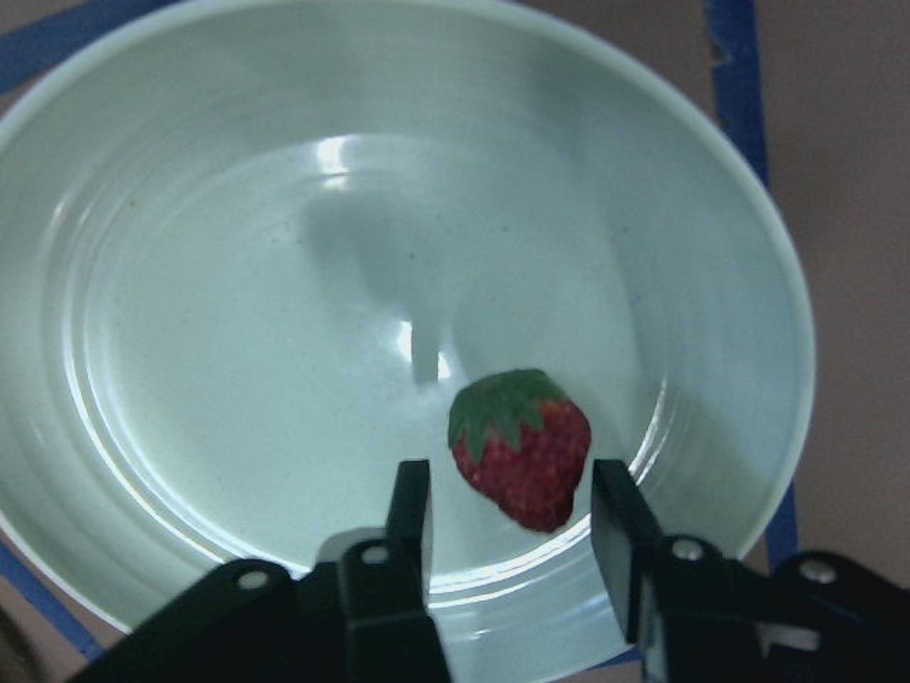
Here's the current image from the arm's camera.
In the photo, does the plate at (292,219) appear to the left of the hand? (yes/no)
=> Yes
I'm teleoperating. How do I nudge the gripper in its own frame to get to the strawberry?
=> Right: 0.1 cm, up: 1.7 cm and back: 0.5 cm
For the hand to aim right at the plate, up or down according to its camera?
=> Up
